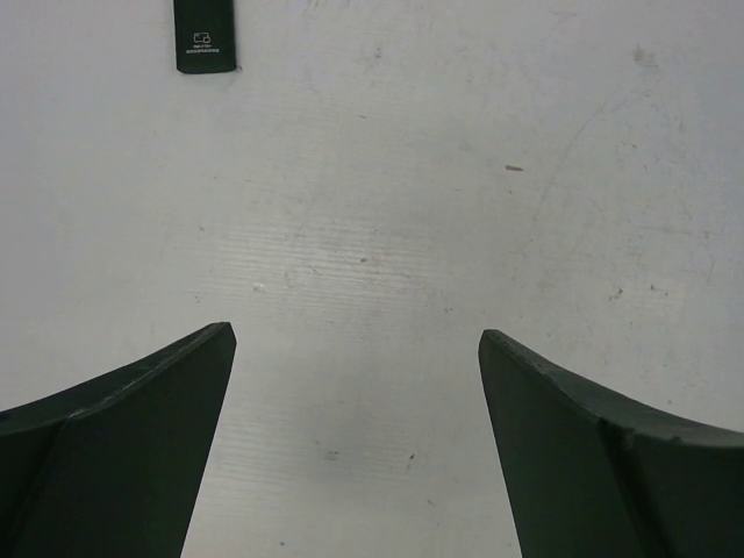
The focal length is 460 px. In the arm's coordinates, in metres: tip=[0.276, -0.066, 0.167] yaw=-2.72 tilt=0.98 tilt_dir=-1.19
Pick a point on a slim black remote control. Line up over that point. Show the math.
Slim black remote control: pixel (205, 22)
Spot straight below the gripper: (349, 332)
Offset right in the image ≈ -0.100 m
Offset up in the image ≈ 0.205 m
Image right, in the arm's axes = (cos(yaw), sin(yaw)) = (cos(-2.72), sin(-2.72)) = (-0.912, -0.409)
Image up, in the arm's axes = (-sin(yaw), cos(yaw)) = (0.409, -0.912)
Move = offset right · image right + offset up · image up = -0.100 · (-0.912, -0.409) + 0.205 · (0.409, -0.912) = (0.175, -0.146) m
Goal = tip + move = (0.276, -0.066) + (0.175, -0.146) = (0.451, -0.212) m
Length of the move = √(0.175² + (-0.146)²) = 0.228 m
Lined up already (within 0.02 m)? 0.228 ≥ 0.02, so no
